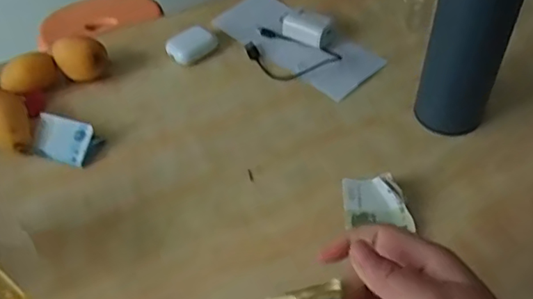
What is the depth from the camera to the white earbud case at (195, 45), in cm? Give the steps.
Opposite edges: (171, 58), (211, 32)
Real span across the line of sight ≈ 5.7 cm
Span in pixels = √((211 − 171)² + (58 − 32)²) = 48 px
Focal length ≈ 540 px
Depth = focal length × real span ÷ span in pixels = 540 × 5.7 ÷ 48 = 64.1 cm
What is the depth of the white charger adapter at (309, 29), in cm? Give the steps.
Opposite edges: (281, 20), (331, 35)
Real span across the line of sight ≈ 6.2 cm
Span in pixels = √((331 − 281)² + (35 − 20)²) = 52 px
Depth = focal length × real span ÷ span in pixels = 540 × 6.2 ÷ 52 = 64.4 cm
